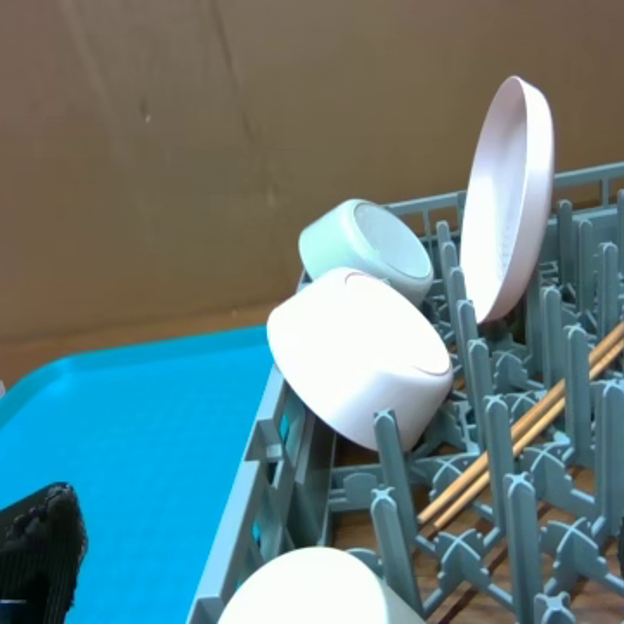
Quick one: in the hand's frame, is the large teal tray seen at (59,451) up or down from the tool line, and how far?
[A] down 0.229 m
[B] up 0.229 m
A
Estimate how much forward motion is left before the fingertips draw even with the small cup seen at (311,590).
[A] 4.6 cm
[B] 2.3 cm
A
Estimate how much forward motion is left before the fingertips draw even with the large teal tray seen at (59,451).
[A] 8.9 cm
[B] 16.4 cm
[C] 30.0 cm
C
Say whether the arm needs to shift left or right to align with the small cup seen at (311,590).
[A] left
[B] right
A
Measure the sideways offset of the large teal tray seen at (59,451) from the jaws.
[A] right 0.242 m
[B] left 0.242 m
B
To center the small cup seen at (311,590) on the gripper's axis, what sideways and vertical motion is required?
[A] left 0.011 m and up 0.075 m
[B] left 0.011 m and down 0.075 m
B
